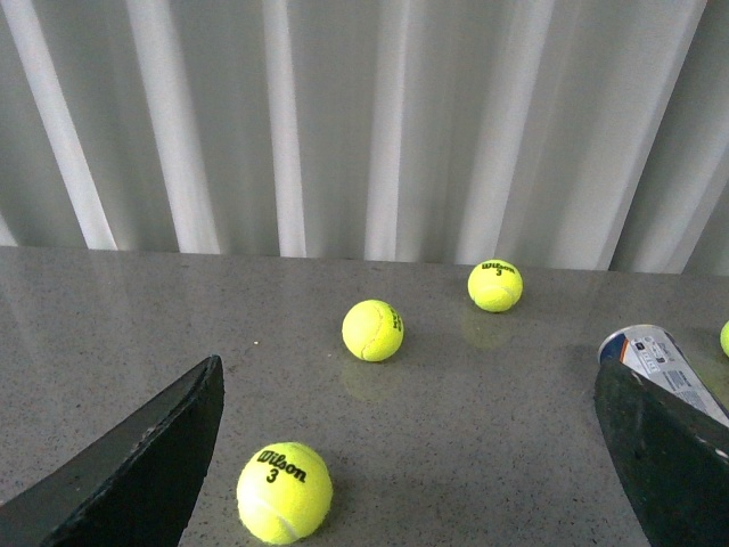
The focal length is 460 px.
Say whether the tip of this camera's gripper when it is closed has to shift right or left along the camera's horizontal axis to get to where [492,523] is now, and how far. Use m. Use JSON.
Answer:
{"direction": "right", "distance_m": 0.091}

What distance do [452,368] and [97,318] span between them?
1.411 ft

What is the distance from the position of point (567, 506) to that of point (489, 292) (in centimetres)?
27.1

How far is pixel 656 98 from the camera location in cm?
56.9

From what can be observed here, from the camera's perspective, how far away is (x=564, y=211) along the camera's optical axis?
683 mm

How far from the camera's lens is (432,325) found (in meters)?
0.571

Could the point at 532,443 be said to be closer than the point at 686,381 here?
No

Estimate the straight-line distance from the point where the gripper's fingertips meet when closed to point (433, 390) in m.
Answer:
0.389

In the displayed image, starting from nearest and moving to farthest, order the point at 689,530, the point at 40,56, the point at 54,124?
the point at 689,530
the point at 40,56
the point at 54,124

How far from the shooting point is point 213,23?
1.800 ft

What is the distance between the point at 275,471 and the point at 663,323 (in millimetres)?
546

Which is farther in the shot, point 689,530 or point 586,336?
point 586,336

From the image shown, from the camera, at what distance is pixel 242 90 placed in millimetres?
599

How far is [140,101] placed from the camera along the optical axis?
0.601 m

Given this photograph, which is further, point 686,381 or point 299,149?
point 299,149

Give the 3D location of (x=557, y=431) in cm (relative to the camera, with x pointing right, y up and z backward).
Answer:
(18.6, -14.5, -43.4)

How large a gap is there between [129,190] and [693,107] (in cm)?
79.2

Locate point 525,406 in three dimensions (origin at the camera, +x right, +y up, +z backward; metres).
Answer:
(0.164, -0.128, -0.459)

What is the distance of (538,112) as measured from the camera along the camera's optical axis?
592 millimetres

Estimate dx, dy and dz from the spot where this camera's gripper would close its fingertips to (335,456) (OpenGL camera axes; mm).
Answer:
(-34, -133, -297)

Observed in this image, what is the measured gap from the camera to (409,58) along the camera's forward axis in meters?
0.547

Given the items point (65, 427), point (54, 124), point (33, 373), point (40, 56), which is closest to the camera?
point (65, 427)

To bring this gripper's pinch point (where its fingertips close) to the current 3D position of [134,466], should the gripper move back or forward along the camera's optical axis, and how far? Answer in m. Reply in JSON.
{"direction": "back", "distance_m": 0.034}

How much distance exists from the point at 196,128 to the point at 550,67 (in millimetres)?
460

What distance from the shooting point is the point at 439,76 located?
573 mm

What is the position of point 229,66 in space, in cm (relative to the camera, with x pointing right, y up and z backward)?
(-17.3, 27.4, -58.1)

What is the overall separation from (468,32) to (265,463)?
1.733ft
